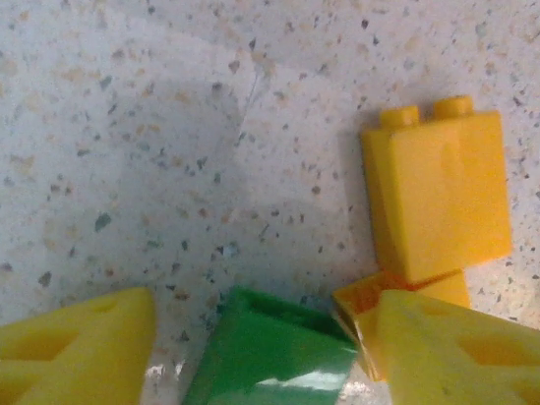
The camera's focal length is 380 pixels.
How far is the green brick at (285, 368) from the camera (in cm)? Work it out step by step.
Real size ~ 3.4 cm
Edge pixels: (209, 344), (341, 386)
Apparent size = sqrt((341 - 209)**2 + (386 - 344)**2) = 139 px
Depth = focal length * real size / apparent size = 380 * 3.4 / 139 = 9.3 cm
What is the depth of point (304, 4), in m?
0.096
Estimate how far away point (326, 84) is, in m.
0.100
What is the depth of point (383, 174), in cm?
9.4
